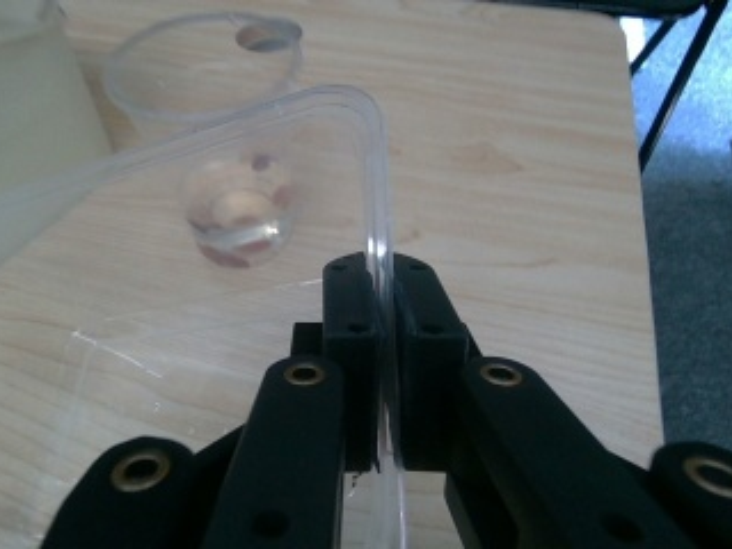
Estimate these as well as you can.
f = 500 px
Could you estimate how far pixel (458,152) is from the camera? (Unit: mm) 288
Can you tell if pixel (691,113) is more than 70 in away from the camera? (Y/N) N
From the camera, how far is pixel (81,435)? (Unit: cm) 18.9
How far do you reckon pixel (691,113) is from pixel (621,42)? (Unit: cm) 114.8
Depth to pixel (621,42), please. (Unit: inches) 14.2
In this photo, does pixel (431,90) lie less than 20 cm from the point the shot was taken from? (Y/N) N
